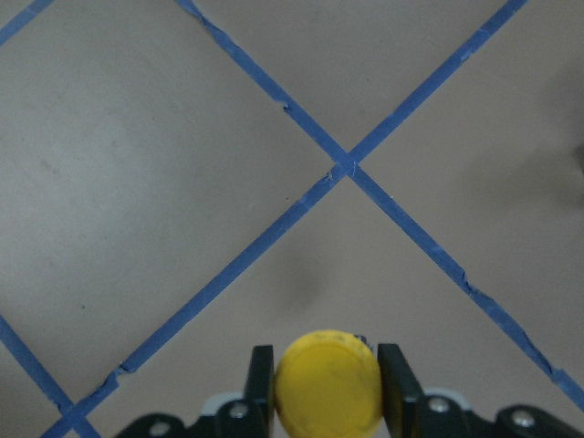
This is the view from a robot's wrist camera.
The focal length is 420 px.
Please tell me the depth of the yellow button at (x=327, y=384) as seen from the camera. Approximately 0.142 metres.
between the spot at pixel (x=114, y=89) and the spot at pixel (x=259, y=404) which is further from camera Looks like the spot at pixel (x=114, y=89).
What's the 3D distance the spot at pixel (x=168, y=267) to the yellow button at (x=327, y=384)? Around 0.168 metres, point to point.
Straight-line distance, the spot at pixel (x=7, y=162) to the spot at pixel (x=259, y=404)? Somewhere around 0.273 metres.
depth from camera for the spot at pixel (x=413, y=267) I'd say 0.274 metres.
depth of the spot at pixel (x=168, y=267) It's roughly 0.279 metres from the lens.
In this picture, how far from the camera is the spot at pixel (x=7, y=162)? Looks like 0.291 metres.
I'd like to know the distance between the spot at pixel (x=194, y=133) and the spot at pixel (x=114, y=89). ~0.066 metres
